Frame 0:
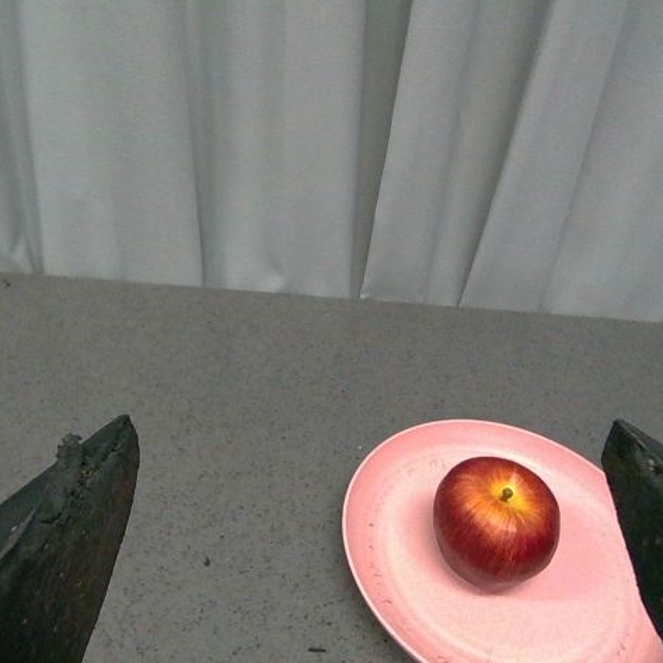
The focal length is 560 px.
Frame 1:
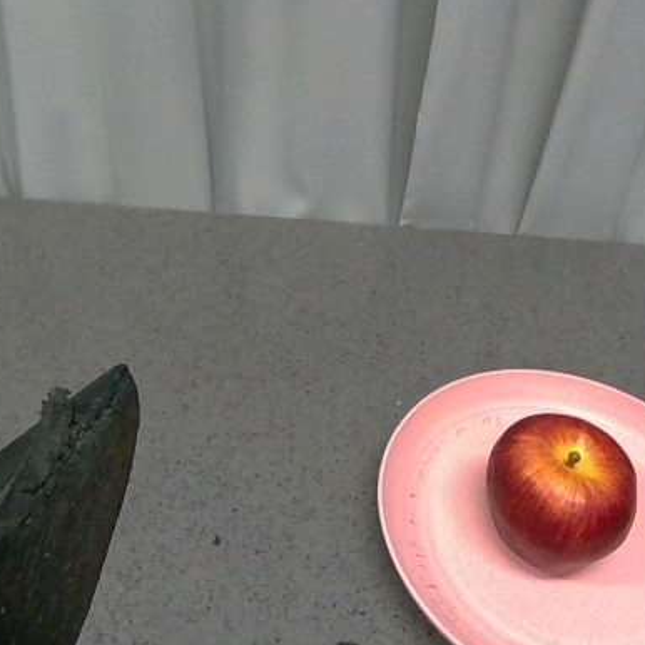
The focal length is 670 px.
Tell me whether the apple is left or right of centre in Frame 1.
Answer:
right
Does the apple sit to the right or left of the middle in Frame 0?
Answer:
right
